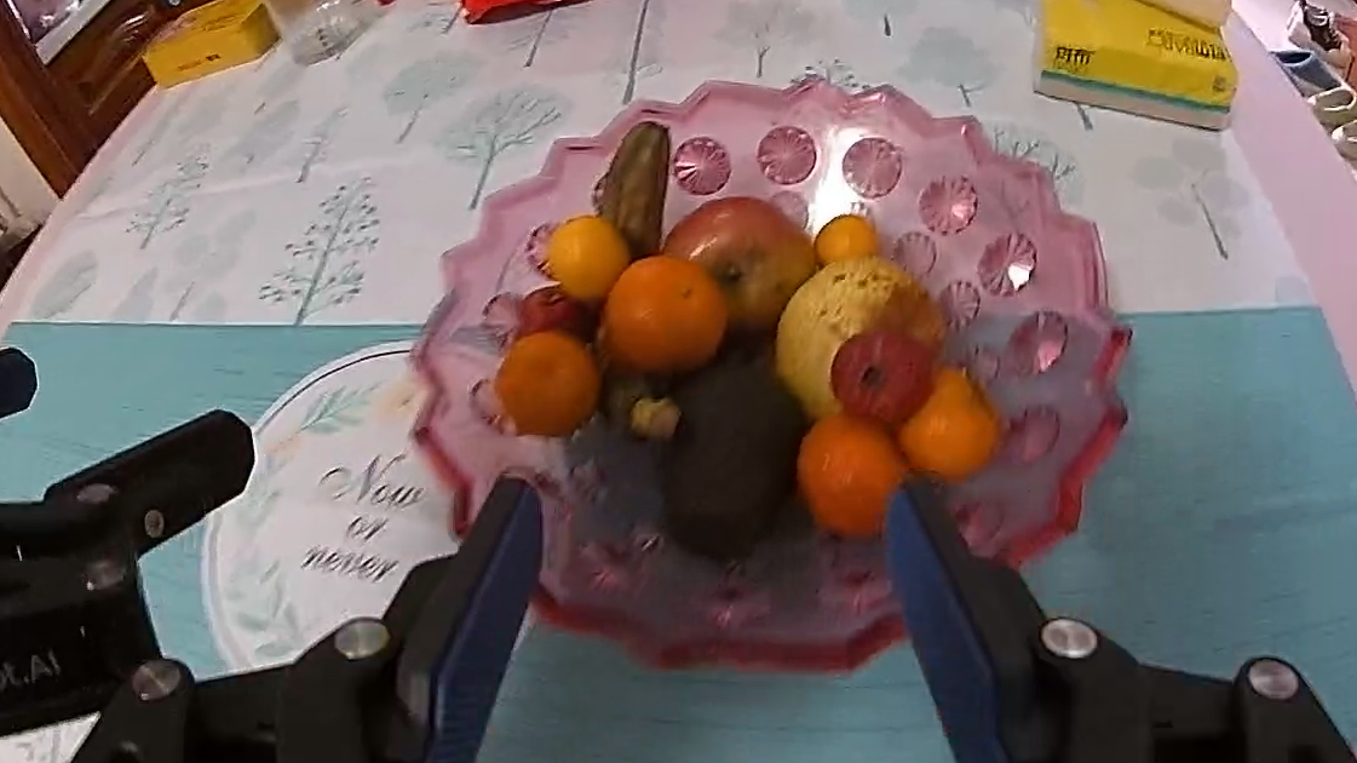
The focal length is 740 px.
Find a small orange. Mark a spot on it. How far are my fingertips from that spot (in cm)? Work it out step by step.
Where the fingertips would meet: at (718, 503), depth ≈ 12.9 cm
Small orange: at (551, 376), depth ≈ 26.9 cm
Forward = object depth - fingertip depth = 26.9 - 12.9 = 14.0 cm
Right of the fingertips ≈ -6.1 cm
Down from the fingertips ≈ -0.8 cm
Total distance = √(forward² + right² + down²) = √(14.0² + (-6.1)² + (-0.8)²) = 15.3 cm
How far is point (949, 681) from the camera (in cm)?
8.4
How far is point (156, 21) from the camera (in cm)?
130.6
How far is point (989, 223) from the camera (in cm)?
31.5
